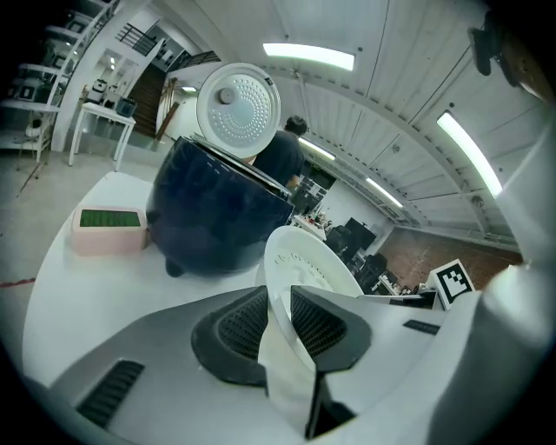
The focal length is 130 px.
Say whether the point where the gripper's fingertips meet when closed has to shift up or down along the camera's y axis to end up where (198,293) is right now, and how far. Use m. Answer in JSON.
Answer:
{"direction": "down", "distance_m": 0.073}

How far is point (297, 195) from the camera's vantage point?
503.5 centimetres

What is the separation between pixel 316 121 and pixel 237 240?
369.0 cm

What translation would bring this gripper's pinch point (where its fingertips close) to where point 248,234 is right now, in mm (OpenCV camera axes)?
(-51, -35, 76)

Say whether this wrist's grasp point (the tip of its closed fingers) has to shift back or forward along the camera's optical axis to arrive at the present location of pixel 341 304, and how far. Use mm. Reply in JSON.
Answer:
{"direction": "back", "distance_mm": 37}

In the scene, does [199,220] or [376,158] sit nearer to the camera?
[199,220]

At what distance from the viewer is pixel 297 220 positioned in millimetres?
2007

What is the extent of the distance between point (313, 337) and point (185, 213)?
7.22 inches

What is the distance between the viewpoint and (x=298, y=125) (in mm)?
1075

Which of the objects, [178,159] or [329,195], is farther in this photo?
[329,195]

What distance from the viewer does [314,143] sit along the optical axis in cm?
322.4

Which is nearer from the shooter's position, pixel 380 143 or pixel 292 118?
pixel 292 118

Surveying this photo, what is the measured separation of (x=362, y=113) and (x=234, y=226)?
2.785 m

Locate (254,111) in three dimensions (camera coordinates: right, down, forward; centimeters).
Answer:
(-7.3, -32.6, 31.8)

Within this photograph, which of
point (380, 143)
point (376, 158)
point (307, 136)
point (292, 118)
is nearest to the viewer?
point (292, 118)

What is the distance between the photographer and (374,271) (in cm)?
228.6

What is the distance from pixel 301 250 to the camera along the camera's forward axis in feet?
0.642

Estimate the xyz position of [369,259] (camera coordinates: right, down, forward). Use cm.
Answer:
(197.7, 82.2, 247.4)

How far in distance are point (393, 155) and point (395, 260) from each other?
3.053 metres

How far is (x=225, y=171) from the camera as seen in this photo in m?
0.139

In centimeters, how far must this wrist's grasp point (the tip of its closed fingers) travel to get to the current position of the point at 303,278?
8.0

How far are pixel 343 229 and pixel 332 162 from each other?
8.432ft

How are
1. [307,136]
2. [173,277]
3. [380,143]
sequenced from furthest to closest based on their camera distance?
[307,136], [380,143], [173,277]

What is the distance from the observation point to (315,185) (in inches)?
189.98

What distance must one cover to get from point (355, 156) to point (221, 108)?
386.8 cm

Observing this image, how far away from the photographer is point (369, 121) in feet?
5.489

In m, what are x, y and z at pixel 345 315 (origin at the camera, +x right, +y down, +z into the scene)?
(0.038, 0.054, 0.062)
